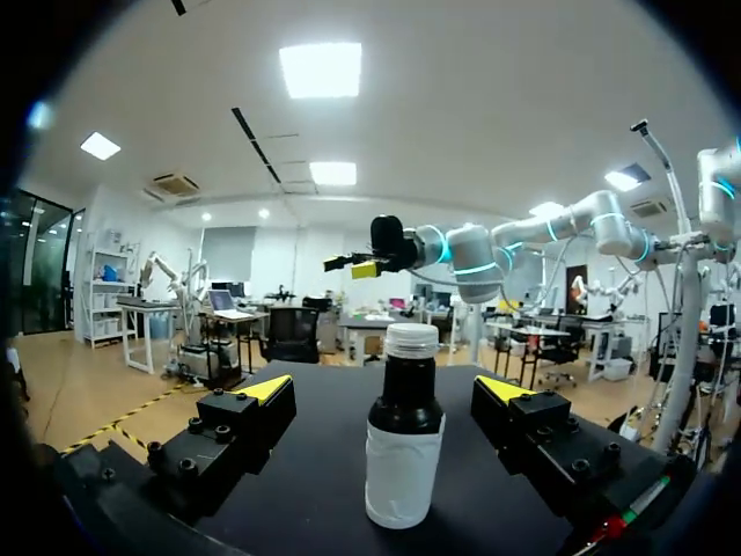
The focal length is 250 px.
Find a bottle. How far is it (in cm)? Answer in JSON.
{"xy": [405, 417], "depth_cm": 15.9}
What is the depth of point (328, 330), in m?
3.65
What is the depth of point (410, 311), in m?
4.23
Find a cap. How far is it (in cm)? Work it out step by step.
Location: (410, 341)
Edges: (386, 341), (438, 341)
Size in pixels = 438 − 386 = 52 px
True size ≈ 3.7 cm
Depth = focal length × true size ÷ size in pixels = 250 × 3.7 ÷ 52 = 17.8 cm
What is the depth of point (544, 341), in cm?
277.4
